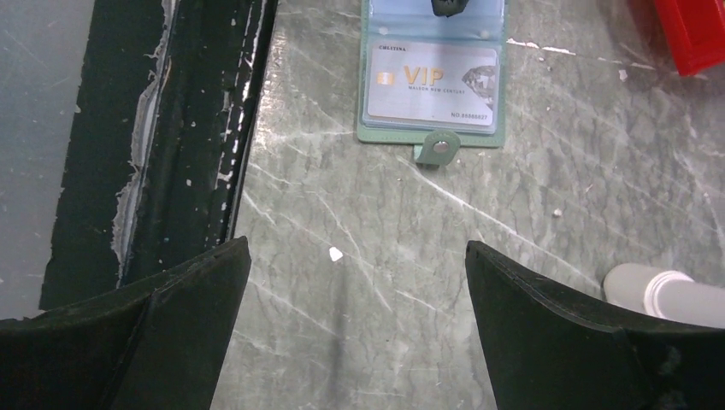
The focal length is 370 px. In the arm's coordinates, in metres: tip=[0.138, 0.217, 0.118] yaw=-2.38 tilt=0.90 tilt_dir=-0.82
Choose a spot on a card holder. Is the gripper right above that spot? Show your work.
Card holder: at (390, 137)
Spot straight below the gripper: (359, 235)
Offset right in the picture ≈ 0.021 m
Offset up in the picture ≈ 0.068 m
Picture right, in the arm's axes = (cos(yaw), sin(yaw)) = (cos(-2.38), sin(-2.38)) = (-0.724, -0.690)
Picture up, in the arm's axes = (-sin(yaw), cos(yaw)) = (0.690, -0.724)
Move = offset right × picture right + offset up × picture up = 0.021 × (-0.724, -0.690) + 0.068 × (0.690, -0.724) = (0.032, -0.064) m
Target = tip + move = (0.138, 0.217) + (0.032, -0.064) = (0.170, 0.153) m
Distance to move = √(0.032² + (-0.064)²) = 0.072 m
Lined up (within 0.02 m)? 0.072 ≥ 0.02, so no
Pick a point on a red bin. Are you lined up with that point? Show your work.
Red bin: at (692, 26)
Spot straight below the gripper: (359, 235)
Offset right in the picture ≈ 0.209 m
Offset up in the picture ≈ 0.134 m
Picture right, in the arm's axes = (cos(yaw), sin(yaw)) = (cos(-2.38), sin(-2.38)) = (-0.724, -0.690)
Picture up, in the arm's axes = (-sin(yaw), cos(yaw)) = (0.690, -0.724)
Move = offset right × picture right + offset up × picture up = 0.209 × (-0.724, -0.690) + 0.134 × (0.690, -0.724) = (-0.059, -0.241) m
Target = tip + move = (0.138, 0.217) + (-0.059, -0.241) = (0.079, -0.024) m
Distance to move = √((-0.059)² + (-0.241)²) = 0.248 m
Lined up (within 0.02 m)? 0.248 ≥ 0.02, so no
